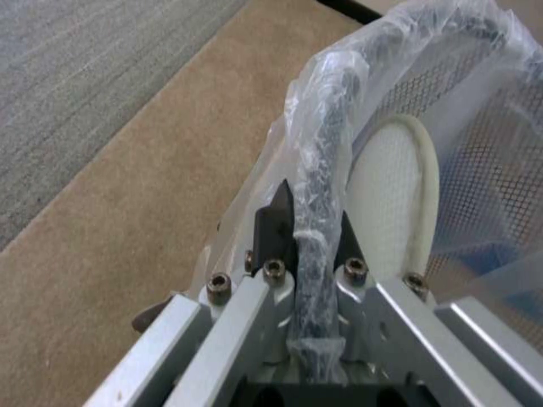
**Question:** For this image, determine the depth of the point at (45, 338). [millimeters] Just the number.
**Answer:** 362

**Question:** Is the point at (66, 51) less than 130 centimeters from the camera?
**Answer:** yes

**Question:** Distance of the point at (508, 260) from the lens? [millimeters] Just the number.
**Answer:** 183

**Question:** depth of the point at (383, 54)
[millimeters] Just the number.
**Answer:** 131

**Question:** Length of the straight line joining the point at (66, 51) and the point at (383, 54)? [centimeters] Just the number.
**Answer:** 78.6

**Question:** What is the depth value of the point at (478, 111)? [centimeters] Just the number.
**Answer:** 16.1

